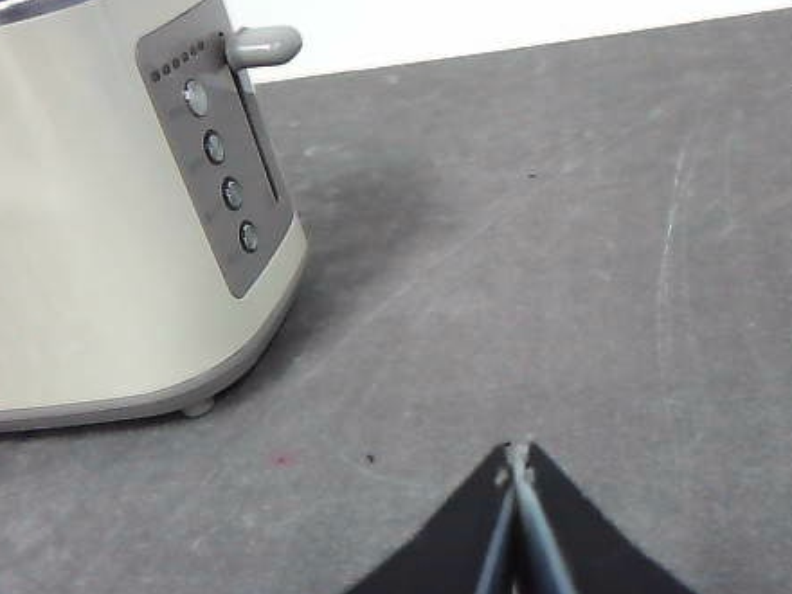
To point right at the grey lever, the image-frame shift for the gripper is up.
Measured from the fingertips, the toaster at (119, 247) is 24.1 cm away.
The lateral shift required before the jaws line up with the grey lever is 11.0 cm left.
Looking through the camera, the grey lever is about 34.3 cm away.
